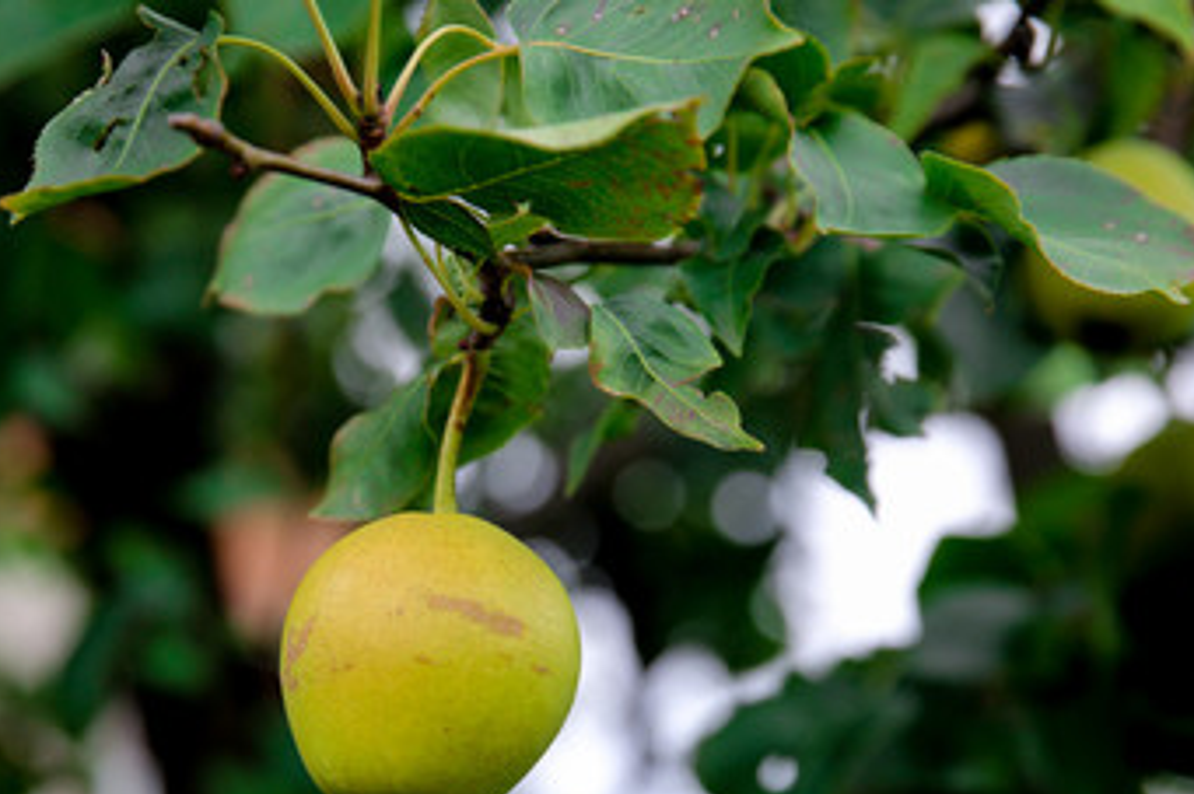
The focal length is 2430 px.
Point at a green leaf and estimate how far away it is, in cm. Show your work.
Location: (561, 173)
Endpoints: (376, 166), (698, 176)
Size in the image = √((698 − 376)² + (176 − 166)²) = 322 px
Actual size ≈ 5.3 cm
Depth = focal length × actual size / size in the image = 2430 × 5.3 / 322 = 40.0 cm
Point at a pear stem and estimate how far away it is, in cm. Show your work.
Location: (456, 428)
Endpoints: (439, 512), (474, 351)
Size in the image = √((474 − 439)² + (512 − 351)²) = 165 px
Actual size ≈ 3.1 cm
Depth = focal length × actual size / size in the image = 2430 × 3.1 / 165 = 45.7 cm
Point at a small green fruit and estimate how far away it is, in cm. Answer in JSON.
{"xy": [428, 666], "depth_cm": 41.7}
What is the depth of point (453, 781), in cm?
42.5
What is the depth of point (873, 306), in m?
0.511
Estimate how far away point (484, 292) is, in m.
0.436
